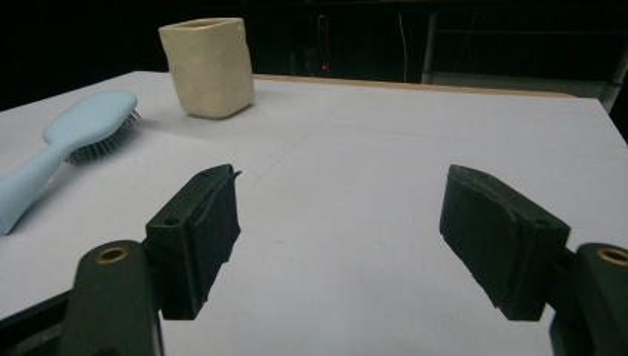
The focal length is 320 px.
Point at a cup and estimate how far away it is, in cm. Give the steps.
Position in the image: (203, 43)
Opposite edges: (172, 76), (249, 61)
Apparent size = sqrt((249 - 172)^2 + (76 - 61)^2) = 78 px
Real size ≈ 9.4 cm
Distance from the camera = focal length * real size / apparent size = 320 * 9.4 / 78 = 38.6 cm
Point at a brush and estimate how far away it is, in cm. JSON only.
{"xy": [92, 129], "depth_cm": 31.2}
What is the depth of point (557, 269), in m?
0.07
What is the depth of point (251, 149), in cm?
32.7
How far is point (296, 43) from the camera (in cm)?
186.7
